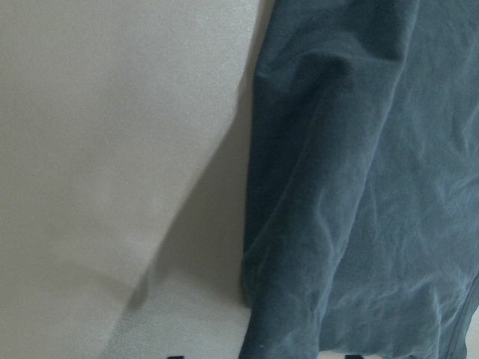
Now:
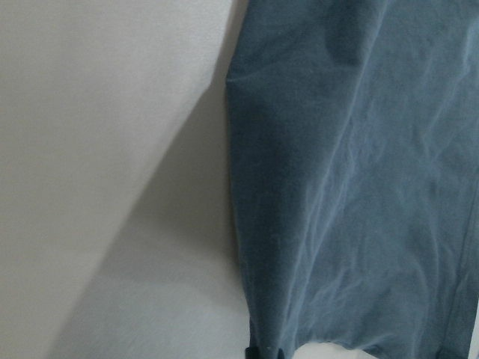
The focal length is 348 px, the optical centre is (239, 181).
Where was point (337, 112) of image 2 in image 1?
[379, 101]
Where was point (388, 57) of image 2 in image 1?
[428, 42]
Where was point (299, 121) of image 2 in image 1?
[336, 110]
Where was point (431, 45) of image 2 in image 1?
[472, 31]
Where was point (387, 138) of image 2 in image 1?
[424, 133]
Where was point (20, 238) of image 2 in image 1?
[14, 243]
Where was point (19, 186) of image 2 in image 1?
[13, 182]
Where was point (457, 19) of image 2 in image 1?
out of view
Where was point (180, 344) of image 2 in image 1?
out of view
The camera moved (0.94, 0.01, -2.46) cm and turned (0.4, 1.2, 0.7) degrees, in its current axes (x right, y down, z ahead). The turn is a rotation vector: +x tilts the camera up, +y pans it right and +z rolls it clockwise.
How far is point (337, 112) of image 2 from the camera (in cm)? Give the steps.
Same point in image 1: (379, 101)
Lens distortion: small
With the camera's turn undone = (379, 101) rotated by (-0.4, -1.2, -0.7) degrees = (369, 103)
Parallax in x = 369 − 337 = 32 px
Pixels from centre = 369 − 239 = 130 px
Depth = (focal length × move right − pixels from centre × move ahead) / parallax = (348 × 0.94 − 130 × (-2.46)) / 32 = (327.12 − (-319.8)) / 32 = 646.92 / 32 = 20.2 cm
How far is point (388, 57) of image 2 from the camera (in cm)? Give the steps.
Same point in image 1: (428, 42)
Lens distortion: small
With the camera's turn undone = (428, 42) rotated by (-0.4, -1.2, -0.7) degrees = (416, 44)
Parallax in x = 416 − 388 = 28 px
Pixels from centre = 416 − 239 = 177 px
Depth = (focal length × move right − pixels from centre × move ahead) / parallax = (348 × 0.94 − 177 × (-2.46)) / 28 = (327.12 − (-435.42)) / 28 = 762.54 / 28 = 27.2 cm
